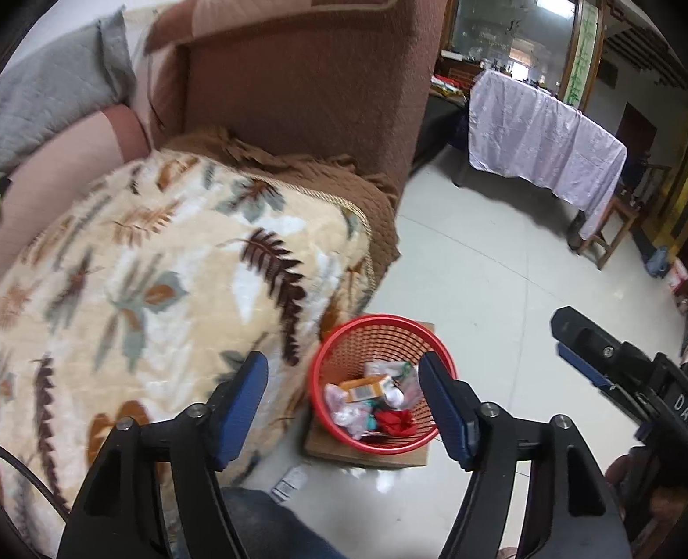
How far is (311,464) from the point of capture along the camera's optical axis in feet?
1.623

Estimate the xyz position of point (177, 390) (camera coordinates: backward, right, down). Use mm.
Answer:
(-213, -165, 109)

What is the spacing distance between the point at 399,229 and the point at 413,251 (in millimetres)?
136

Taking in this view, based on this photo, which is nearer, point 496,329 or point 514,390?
point 514,390

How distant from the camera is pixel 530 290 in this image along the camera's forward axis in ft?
3.122

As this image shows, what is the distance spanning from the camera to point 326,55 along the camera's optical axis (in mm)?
381

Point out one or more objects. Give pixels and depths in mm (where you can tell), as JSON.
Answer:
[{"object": "lilac cloth", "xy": [547, 138], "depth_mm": 987}, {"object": "red mesh basket", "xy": [381, 327]}, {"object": "leaf-print quilt", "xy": [139, 274], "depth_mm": 289}, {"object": "orange carton", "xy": [367, 386], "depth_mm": 422}]

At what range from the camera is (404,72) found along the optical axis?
13.84 inches

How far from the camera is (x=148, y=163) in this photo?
520 millimetres

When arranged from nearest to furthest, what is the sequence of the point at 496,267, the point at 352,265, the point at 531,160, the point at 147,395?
1. the point at 147,395
2. the point at 352,265
3. the point at 496,267
4. the point at 531,160

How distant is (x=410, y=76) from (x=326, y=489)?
2.752 ft

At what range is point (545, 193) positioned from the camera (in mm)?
1710

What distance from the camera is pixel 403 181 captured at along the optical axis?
0.611m

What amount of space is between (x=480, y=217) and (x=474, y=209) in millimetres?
68

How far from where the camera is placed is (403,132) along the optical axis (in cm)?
46.3

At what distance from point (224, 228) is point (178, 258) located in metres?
0.079

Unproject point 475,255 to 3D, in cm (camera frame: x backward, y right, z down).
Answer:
(-105.5, 56.4, -10.6)

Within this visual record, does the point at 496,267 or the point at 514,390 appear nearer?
the point at 514,390
